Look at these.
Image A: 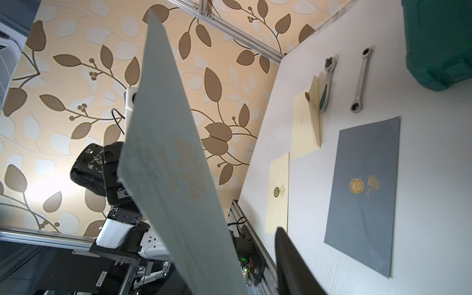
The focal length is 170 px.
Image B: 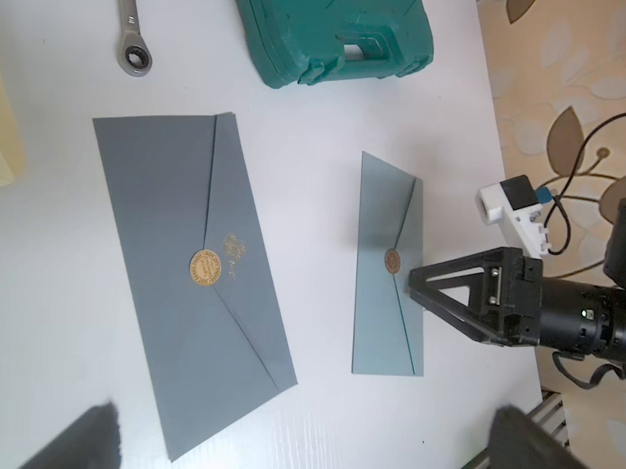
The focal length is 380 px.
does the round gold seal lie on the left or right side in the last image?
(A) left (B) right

(A) left

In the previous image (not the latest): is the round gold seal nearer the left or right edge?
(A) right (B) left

(A) right

